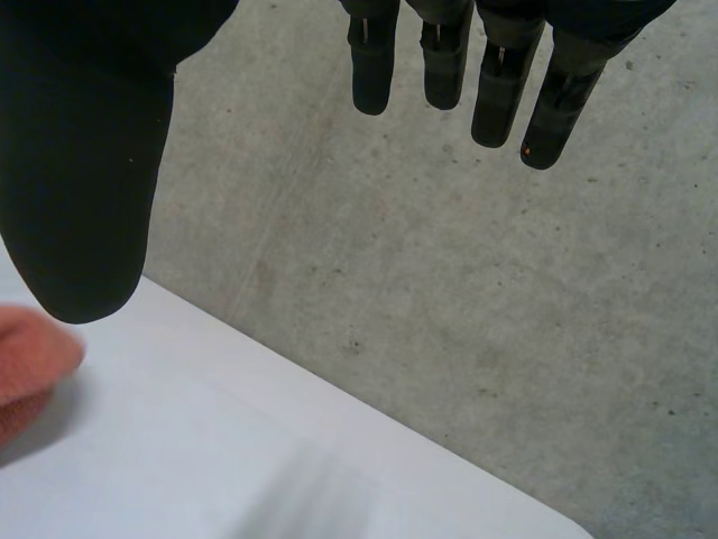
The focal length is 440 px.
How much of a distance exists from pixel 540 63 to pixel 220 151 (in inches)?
19.31

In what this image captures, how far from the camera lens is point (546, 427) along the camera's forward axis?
2.106 feet

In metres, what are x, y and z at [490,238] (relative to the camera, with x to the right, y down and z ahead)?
(0.194, -0.039, 0.633)

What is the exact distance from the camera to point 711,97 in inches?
21.88

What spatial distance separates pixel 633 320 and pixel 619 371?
0.074m

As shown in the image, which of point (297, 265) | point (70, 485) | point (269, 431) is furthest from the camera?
point (297, 265)

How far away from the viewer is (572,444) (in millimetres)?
636

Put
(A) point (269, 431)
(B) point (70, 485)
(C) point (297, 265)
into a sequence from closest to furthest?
(B) point (70, 485) < (A) point (269, 431) < (C) point (297, 265)

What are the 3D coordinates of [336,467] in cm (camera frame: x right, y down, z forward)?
(-2.3, 23.9, 52.2)

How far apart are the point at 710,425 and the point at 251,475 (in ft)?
1.988

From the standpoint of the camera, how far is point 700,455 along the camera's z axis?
601mm

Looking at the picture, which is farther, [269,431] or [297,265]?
[297,265]

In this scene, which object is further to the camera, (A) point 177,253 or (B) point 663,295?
(A) point 177,253

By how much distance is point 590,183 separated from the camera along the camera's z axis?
0.597m

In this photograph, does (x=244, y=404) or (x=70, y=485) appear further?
(x=244, y=404)

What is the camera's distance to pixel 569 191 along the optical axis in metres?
0.604

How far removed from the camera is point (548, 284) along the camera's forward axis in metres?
0.622

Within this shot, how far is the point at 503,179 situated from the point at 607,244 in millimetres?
166

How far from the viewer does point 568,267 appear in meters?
0.614

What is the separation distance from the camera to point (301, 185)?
688mm

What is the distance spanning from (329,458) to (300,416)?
78 mm

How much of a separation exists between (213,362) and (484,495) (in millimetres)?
413

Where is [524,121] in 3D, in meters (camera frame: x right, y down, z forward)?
(0.233, -0.198, 0.606)
